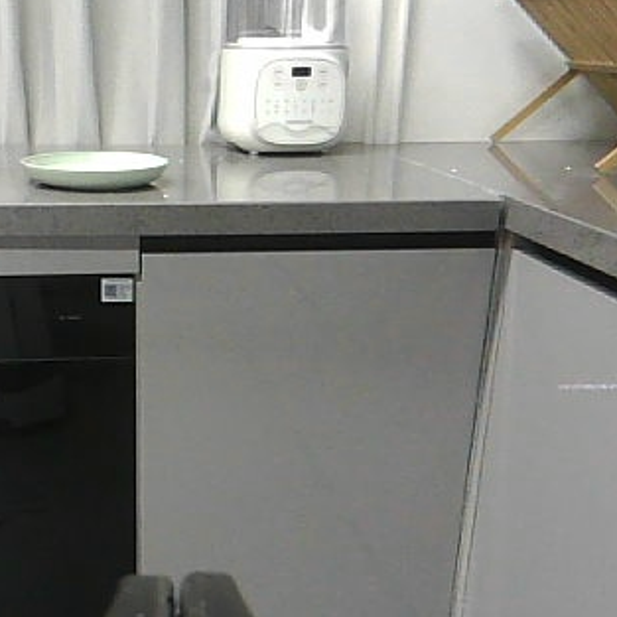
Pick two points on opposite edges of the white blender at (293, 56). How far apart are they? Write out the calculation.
Physical size ≈ 20.1 cm
Opposite edges: (221, 56), (345, 56)
Apparent size = 345 - 221 = 124 px
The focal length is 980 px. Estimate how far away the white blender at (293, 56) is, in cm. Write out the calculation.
Depth = focal length * physical size / apparent size = 980 * 20.1 / 124 = 158.9 cm
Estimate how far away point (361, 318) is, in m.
1.27
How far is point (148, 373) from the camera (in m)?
1.27
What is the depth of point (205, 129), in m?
1.79
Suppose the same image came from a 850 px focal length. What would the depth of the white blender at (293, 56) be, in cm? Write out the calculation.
Depth = focal length * physical size / apparent size = 850 * 20.1 / 124 = 137.8 cm
